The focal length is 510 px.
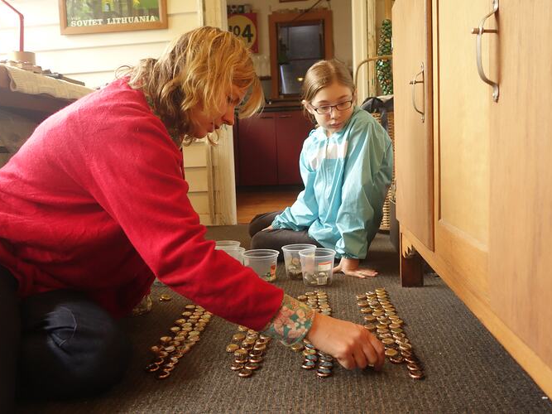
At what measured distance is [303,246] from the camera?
190 centimetres

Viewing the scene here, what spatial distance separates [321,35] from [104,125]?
18.1ft

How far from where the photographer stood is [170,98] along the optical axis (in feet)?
3.36

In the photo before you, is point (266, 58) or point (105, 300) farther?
point (266, 58)

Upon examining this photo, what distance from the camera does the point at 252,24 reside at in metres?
6.05

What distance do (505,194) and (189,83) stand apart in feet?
2.00

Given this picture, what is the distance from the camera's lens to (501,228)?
2.32ft

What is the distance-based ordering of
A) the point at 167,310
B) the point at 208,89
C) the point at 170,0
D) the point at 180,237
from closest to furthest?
1. the point at 180,237
2. the point at 208,89
3. the point at 167,310
4. the point at 170,0

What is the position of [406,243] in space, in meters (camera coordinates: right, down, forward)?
(0.42, 0.12, 1.62)

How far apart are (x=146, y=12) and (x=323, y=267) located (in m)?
2.27

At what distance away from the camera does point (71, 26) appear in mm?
3277

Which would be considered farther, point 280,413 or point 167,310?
point 167,310

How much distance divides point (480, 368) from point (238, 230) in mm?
2122

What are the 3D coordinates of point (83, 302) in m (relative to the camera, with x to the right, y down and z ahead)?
(-0.40, 0.20, 1.06)

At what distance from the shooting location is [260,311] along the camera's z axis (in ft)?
2.83

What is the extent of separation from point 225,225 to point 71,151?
2.37m

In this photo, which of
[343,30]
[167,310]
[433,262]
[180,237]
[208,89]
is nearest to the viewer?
[180,237]

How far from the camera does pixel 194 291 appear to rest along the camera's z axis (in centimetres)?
83

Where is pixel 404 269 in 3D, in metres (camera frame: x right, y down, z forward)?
(0.42, 0.20, 1.67)

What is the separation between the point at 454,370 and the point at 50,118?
97 cm

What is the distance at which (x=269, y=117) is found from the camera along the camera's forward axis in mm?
5742

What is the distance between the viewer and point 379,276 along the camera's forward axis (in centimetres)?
184

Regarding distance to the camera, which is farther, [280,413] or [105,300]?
[105,300]
